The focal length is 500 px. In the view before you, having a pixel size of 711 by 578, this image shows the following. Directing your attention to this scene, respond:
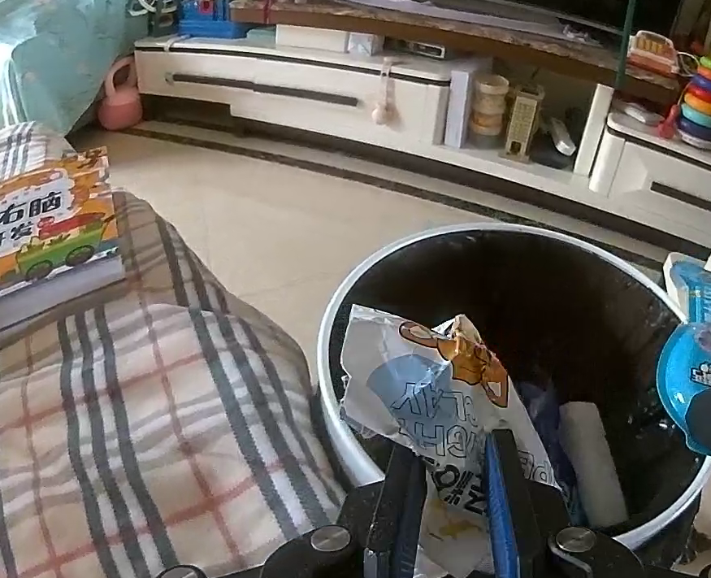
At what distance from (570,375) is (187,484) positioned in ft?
0.790

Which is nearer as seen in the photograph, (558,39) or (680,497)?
(680,497)

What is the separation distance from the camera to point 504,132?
1.274m

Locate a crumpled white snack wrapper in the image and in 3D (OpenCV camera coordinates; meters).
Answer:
(425, 377), at (0.016, 0.021, 0.116)

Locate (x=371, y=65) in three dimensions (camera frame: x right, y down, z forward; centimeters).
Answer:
(2.4, -59.9, 126.0)

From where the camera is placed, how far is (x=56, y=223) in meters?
0.305

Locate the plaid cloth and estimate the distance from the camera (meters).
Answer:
[27,434], 0.202 meters

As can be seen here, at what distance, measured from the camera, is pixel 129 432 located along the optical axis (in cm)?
20.6

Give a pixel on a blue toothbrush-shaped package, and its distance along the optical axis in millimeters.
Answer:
(705, 353), 140 millimeters

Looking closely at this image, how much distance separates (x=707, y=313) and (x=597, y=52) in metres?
1.187

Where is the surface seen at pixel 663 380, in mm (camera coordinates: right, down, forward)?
(98, 29, 138)

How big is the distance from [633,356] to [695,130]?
1.029 meters

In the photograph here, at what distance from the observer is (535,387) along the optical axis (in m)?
0.255

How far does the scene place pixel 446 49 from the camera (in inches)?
49.50

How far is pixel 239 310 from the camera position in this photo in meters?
0.299

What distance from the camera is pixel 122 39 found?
150.5cm

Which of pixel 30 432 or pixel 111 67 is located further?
pixel 111 67

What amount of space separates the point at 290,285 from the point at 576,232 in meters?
0.738

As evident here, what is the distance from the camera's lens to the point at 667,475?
20.6 cm

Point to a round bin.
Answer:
(344, 434)

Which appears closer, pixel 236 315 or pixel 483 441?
pixel 483 441
